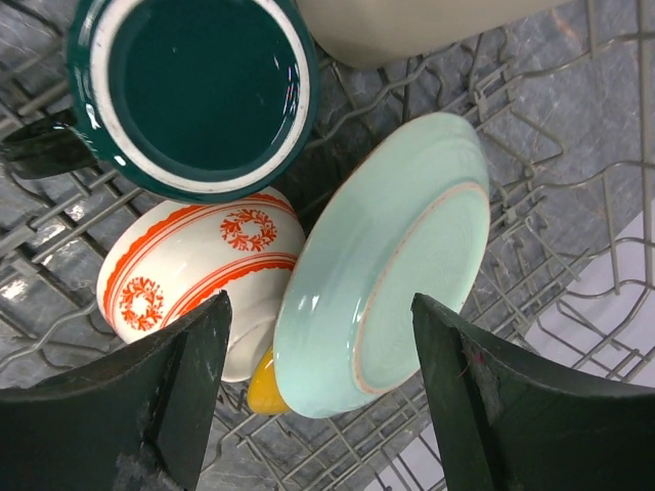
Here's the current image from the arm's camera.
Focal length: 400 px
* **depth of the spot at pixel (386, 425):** 388 millimeters
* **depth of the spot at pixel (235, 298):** 174 millimeters
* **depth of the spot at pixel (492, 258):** 358 millimeters
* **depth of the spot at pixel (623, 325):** 384 millimeters
